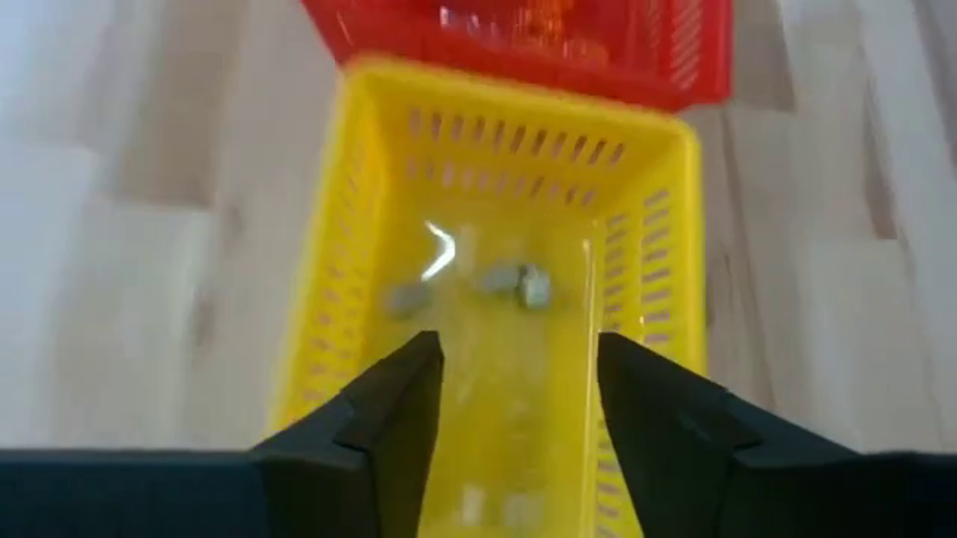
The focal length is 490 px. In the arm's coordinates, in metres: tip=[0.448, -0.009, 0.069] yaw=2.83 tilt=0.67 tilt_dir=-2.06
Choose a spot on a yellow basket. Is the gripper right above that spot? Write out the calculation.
Yellow basket: pixel (554, 178)
Where the gripper would land: (481, 384)
Offset right in the image ~ 0.024 m
Offset up in the image ~ 0.075 m
Image right, in the arm's axes = (cos(yaw), sin(yaw)) = (cos(2.83), sin(2.83)) = (-0.952, 0.307)
Image up, in the arm's axes = (-sin(yaw), cos(yaw)) = (-0.307, -0.952)
Move = offset right * image right + offset up * image up = 0.024 * (-0.952, 0.307) + 0.075 * (-0.307, -0.952) = (-0.046, -0.064) m
New position = tip + move = (0.448, -0.009) + (-0.046, -0.064) = (0.402, -0.073) m
Distance to move = sqrt((-0.046)**2 + (-0.064)**2) = 0.079 m
Lined up (within 0.02 m)? 0.079 >= 0.02, so no
